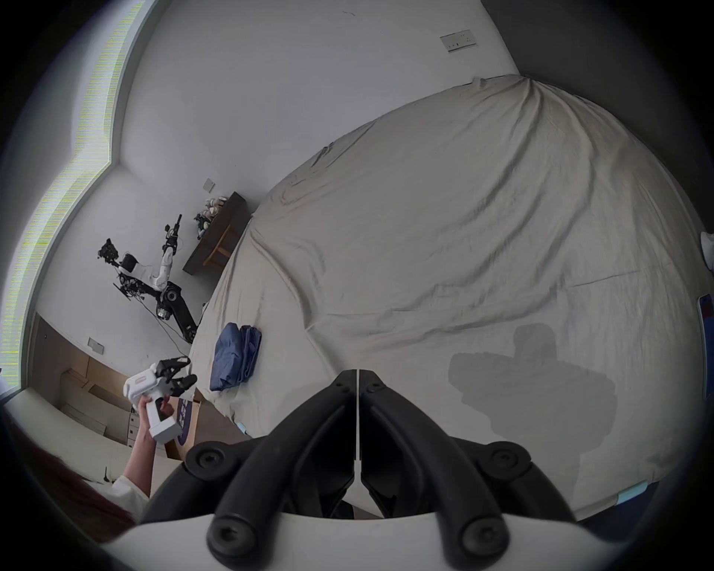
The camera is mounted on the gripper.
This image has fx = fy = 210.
farther target (the spot at (347, 120), the spot at (276, 348)): The spot at (347, 120).
distance from camera to the spot at (446, 421): 20 centimetres.
closer to camera (the spot at (296, 134) vs the spot at (523, 265)): The spot at (523, 265).
the spot at (344, 280) → the spot at (296, 134) length: 128 centimetres.
camera depth of the spot at (427, 290): 30 centimetres.
distance from the spot at (276, 348) to the spot at (523, 265): 50 centimetres.
